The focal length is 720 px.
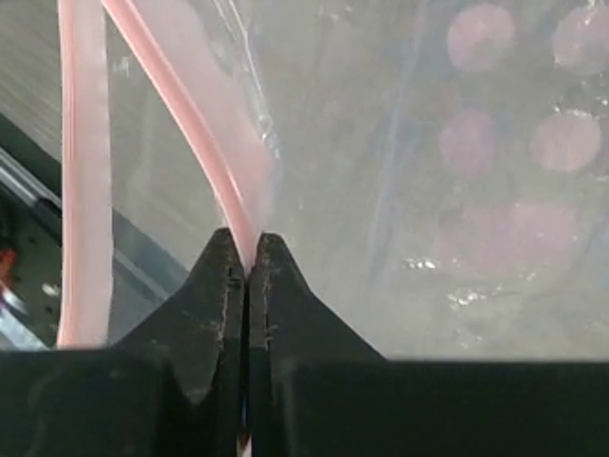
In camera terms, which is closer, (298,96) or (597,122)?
(597,122)

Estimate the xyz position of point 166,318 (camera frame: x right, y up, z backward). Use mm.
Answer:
(-18, -12, -95)

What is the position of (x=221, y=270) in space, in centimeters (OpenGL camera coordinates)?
(-1.3, -0.7, -11.5)

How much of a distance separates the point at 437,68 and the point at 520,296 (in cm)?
13.3

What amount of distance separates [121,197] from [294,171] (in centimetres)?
15.1

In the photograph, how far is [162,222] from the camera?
1.684 feet

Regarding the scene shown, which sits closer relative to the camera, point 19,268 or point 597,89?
point 597,89

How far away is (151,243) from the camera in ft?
1.724

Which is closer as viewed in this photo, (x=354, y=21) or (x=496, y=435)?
(x=496, y=435)

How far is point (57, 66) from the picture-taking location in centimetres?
53.0

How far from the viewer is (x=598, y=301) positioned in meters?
0.389

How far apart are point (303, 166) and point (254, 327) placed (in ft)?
1.156

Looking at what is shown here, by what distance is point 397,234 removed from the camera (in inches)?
16.89

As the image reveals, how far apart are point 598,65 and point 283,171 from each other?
189 mm

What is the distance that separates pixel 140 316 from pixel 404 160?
244mm

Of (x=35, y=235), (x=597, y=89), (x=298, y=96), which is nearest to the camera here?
(x=597, y=89)

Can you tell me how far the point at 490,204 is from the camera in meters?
0.401

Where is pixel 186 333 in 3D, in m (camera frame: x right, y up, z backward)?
(-0.015, -0.013, -0.090)

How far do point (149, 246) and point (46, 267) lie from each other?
99mm

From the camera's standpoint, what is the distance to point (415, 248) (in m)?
0.426

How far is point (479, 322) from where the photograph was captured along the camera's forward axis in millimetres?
419

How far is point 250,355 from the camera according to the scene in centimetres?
8.7

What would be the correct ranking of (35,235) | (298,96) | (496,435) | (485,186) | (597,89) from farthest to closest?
(35,235), (298,96), (485,186), (597,89), (496,435)
